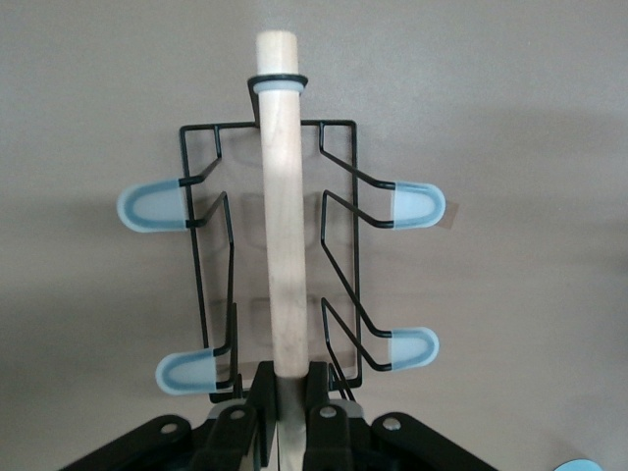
(1) Give me the range from the camera to the surface at column 143, row 326. Measure in millimetres.
Solution: 316
(2) Give me the range from the camera to the surface at column 136, row 95. Measure in millimetres.
Solution: 275
(3) Give me the range from the camera to the surface at column 114, row 29. Measure in millimetres.
Solution: 263
(4) Give me the range from the camera to the surface at column 35, row 377. Measure in millimetres.
Solution: 314
